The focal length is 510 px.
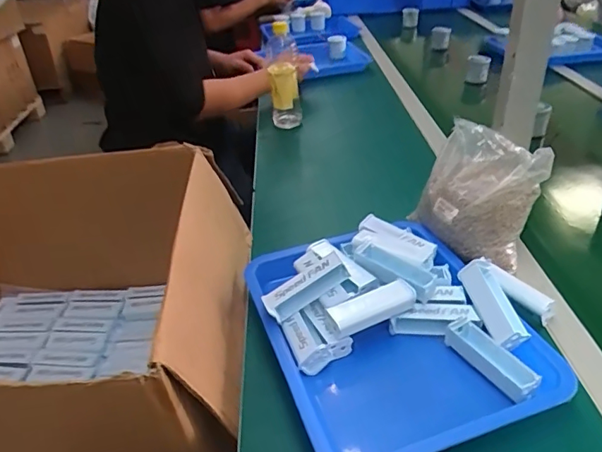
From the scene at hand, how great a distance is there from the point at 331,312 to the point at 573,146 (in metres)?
1.495

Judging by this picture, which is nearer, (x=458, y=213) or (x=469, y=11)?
(x=458, y=213)

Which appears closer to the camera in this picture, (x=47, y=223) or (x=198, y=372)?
(x=198, y=372)

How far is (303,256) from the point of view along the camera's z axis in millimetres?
650

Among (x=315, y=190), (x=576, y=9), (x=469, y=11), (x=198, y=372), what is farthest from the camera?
(x=469, y=11)

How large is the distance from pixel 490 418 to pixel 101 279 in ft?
2.297

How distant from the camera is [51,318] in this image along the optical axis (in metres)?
0.866

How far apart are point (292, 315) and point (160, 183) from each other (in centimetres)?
32.2

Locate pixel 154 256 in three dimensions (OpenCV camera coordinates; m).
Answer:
(-0.254, 0.053, 0.877)

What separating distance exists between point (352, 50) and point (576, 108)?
753 millimetres

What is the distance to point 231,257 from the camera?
2.226 feet

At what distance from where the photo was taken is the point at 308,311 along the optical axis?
22.90 inches

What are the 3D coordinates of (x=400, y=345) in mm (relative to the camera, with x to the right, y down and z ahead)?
(114, 138, 584)

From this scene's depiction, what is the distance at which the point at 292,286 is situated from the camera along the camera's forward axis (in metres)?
0.577

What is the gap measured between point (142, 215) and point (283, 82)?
1.461 ft

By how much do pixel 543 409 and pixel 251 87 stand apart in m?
0.948

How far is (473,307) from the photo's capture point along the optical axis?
1.908ft

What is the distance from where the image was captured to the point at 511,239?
649 millimetres

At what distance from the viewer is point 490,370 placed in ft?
1.808

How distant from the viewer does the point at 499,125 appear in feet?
2.239

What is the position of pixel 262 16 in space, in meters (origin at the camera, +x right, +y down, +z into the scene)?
(-0.166, -0.896, 2.174)

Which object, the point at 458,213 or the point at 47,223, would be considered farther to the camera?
the point at 47,223

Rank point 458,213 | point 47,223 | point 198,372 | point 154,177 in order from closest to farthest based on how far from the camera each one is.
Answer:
point 198,372 → point 458,213 → point 154,177 → point 47,223
